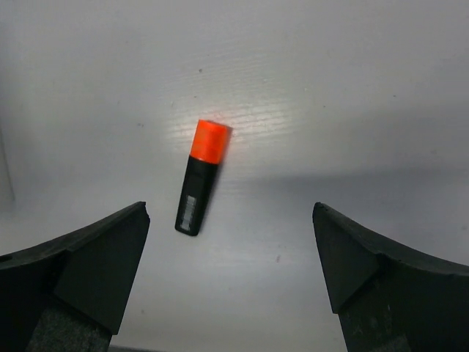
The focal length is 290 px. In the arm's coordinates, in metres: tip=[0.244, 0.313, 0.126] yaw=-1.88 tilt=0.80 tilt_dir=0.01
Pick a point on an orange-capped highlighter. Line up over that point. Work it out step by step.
Orange-capped highlighter: pixel (212, 135)
Going straight down, the gripper lands at: (272, 182)
Offset right in the picture ≈ -0.049 m
Offset up in the picture ≈ 0.040 m
Picture right, in the arm's axes = (cos(yaw), sin(yaw)) = (cos(-1.88), sin(-1.88)) = (-0.304, -0.953)
Picture up, in the arm's axes = (-sin(yaw), cos(yaw)) = (0.953, -0.304)
Move = offset right · picture right + offset up · picture up = -0.049 · (-0.304, -0.953) + 0.040 · (0.953, -0.304) = (0.053, 0.035) m
Goal = tip + move = (0.244, 0.313) + (0.053, 0.035) = (0.297, 0.348) m
Length of the move = √(0.053² + 0.035²) = 0.064 m
Lined up before moving (within 0.02 m)? 0.064 ≥ 0.02, so no
